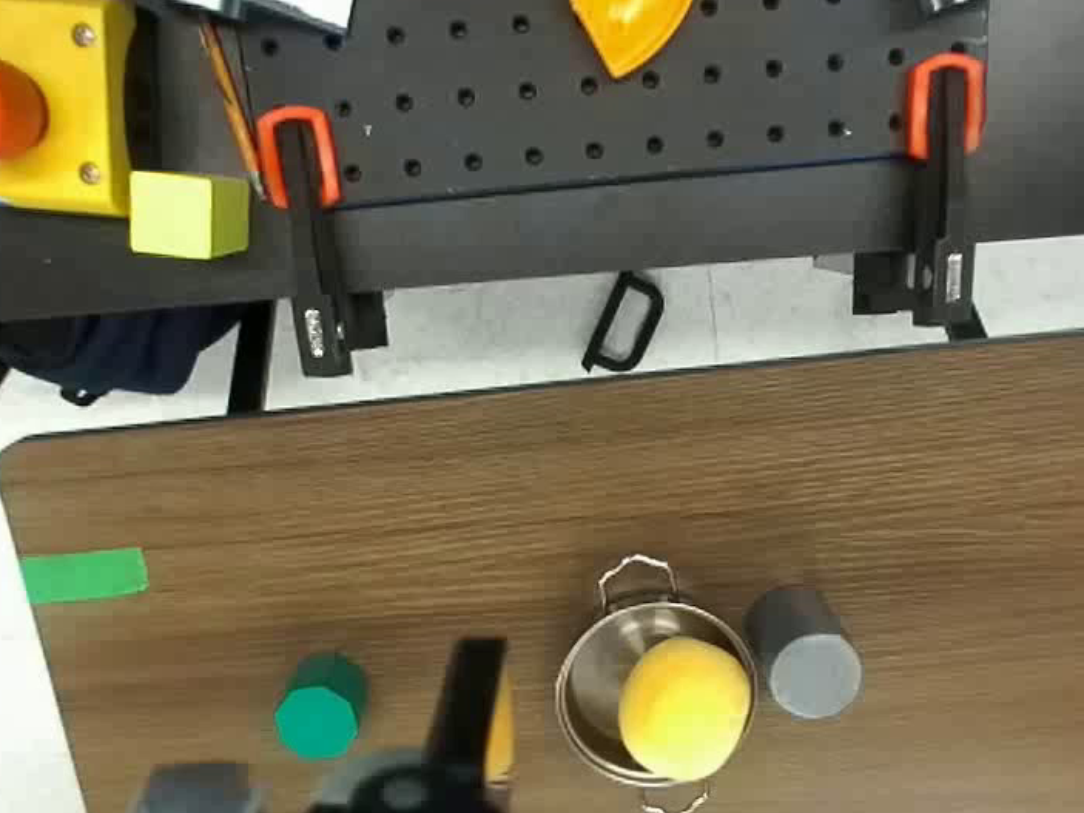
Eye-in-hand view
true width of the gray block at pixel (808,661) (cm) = 4.5
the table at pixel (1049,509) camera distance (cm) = 58.4
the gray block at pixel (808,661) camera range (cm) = 53.9
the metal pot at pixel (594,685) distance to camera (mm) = 593
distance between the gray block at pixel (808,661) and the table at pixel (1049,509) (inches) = 6.2
